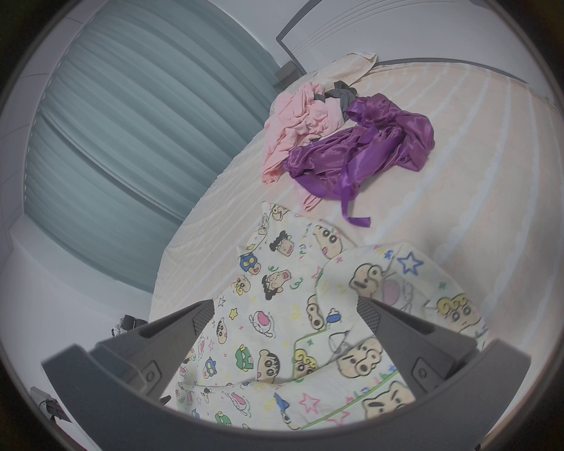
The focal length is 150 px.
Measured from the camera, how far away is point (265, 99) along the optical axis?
3.764ft

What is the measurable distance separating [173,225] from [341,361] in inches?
70.30

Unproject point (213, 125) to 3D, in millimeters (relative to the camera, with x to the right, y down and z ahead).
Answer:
(-588, -857, 1090)

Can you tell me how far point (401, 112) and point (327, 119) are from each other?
0.224m

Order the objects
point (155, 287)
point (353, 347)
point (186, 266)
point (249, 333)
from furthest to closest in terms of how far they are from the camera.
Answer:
point (155, 287) > point (186, 266) > point (249, 333) > point (353, 347)

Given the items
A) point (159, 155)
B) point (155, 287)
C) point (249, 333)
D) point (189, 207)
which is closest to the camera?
point (249, 333)

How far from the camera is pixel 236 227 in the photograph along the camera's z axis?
1.449 feet

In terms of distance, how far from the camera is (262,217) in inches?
14.54

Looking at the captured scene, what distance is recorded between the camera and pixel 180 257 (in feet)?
2.358

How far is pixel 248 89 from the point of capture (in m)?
1.044

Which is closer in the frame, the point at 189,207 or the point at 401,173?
the point at 401,173

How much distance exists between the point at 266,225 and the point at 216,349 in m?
0.292

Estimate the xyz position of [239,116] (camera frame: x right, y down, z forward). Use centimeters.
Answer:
(-36.7, -95.7, 113.2)

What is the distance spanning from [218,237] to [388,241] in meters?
0.479

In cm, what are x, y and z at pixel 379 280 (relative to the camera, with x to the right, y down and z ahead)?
(10.1, 5.6, 13.5)

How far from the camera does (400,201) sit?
0.176 metres

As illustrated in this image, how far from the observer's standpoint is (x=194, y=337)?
0.064 m

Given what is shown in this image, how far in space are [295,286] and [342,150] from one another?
0.247m

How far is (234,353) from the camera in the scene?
0.212 meters

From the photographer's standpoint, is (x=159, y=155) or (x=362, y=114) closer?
(x=362, y=114)

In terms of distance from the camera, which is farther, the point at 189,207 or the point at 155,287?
the point at 189,207

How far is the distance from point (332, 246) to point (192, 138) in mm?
1445

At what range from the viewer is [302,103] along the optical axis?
0.351m
